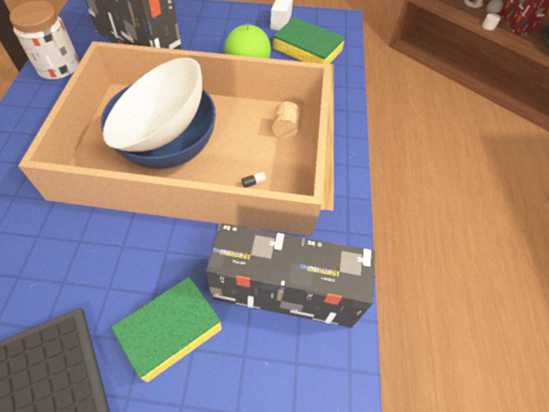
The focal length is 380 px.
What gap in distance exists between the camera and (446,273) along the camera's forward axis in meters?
1.28

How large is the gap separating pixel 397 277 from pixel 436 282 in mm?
125

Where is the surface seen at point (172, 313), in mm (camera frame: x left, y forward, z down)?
(114, 404, 119)

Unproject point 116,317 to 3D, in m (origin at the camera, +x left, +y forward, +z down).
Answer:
(0.189, 0.429, 0.134)

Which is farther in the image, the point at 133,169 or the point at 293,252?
the point at 133,169

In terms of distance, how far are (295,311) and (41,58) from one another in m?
0.58

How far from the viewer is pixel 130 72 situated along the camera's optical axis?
62.8 cm

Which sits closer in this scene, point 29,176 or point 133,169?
point 29,176

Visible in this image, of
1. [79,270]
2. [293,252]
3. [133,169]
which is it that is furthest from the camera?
[133,169]

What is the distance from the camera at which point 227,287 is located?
0.41 metres

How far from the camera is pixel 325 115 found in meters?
0.53

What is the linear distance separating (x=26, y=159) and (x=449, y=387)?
1166 millimetres

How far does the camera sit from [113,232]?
19.41 inches

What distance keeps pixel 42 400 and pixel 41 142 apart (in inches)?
12.40

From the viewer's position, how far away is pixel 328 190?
55.6 cm

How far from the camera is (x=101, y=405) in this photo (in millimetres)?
364

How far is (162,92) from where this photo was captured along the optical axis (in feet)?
1.80
